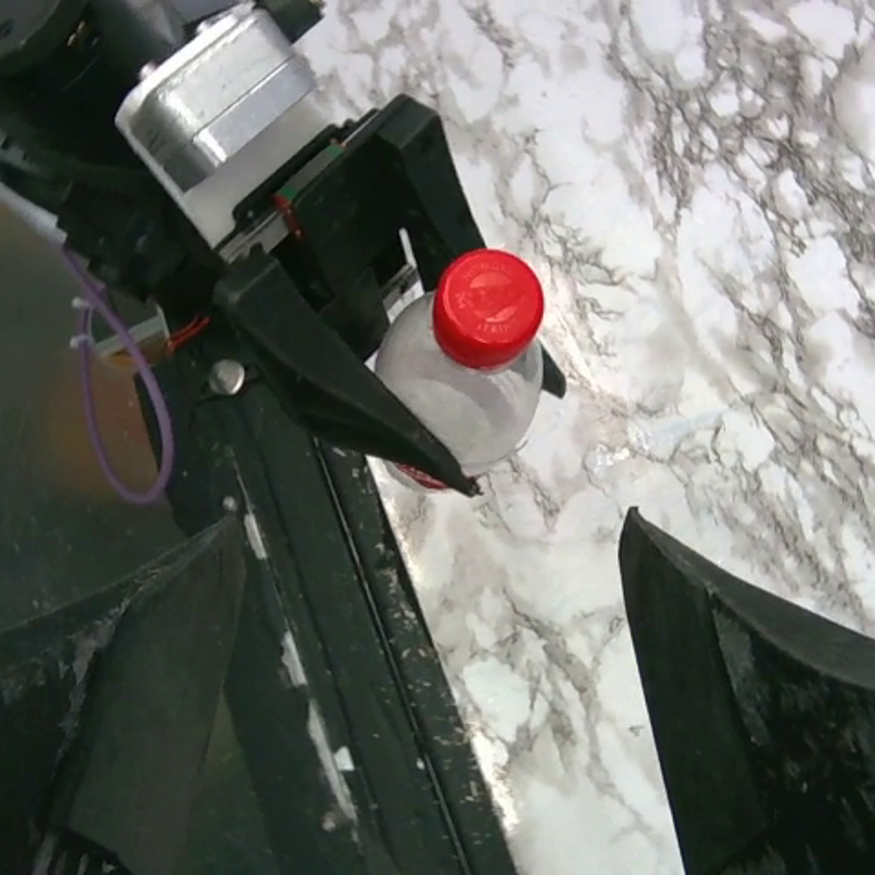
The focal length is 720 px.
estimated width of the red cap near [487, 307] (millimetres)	30
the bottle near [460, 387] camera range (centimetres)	25
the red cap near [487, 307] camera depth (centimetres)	20
